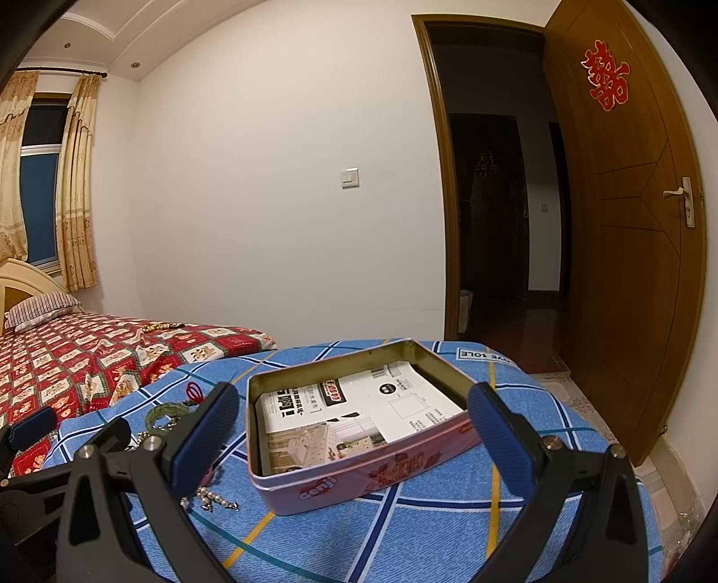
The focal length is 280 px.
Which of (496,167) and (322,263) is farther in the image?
(496,167)

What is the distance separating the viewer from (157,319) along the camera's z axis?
6.019ft

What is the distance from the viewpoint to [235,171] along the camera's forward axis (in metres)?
1.35

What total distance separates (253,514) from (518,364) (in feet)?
5.50

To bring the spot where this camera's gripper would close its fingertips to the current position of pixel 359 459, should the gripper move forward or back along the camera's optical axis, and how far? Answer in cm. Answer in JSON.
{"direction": "forward", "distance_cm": 3.2}

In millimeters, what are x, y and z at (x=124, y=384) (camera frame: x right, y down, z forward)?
(-357, 122, 313)

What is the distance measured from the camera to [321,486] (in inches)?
6.12

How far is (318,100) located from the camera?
1.13 m

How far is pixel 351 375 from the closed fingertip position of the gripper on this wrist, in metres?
0.19

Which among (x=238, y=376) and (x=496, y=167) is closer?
(x=238, y=376)

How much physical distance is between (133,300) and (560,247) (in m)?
4.17

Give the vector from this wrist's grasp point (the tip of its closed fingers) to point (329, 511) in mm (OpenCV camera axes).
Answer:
(-16, 111, 30)

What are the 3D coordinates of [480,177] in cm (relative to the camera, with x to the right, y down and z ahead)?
(131.2, -130.0, 232.8)

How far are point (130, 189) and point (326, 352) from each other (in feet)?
7.81

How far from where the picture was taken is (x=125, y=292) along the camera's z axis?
1717mm

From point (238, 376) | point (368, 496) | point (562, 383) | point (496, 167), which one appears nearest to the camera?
point (368, 496)

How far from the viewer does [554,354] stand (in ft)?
4.72

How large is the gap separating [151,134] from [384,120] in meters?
1.79

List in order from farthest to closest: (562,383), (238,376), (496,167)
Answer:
(496,167) → (562,383) → (238,376)

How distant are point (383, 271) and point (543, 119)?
2757 mm

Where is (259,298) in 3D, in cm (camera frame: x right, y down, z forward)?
(-52.4, -4.7, 153.1)

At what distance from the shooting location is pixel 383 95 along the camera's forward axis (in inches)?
41.32

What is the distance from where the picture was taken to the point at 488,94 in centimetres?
200.7

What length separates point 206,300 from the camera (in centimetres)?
164.3

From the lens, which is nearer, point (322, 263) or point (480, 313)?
point (322, 263)

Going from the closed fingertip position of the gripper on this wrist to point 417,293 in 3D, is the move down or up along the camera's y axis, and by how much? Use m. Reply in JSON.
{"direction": "up", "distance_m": 0.102}

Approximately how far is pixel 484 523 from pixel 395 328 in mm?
1267
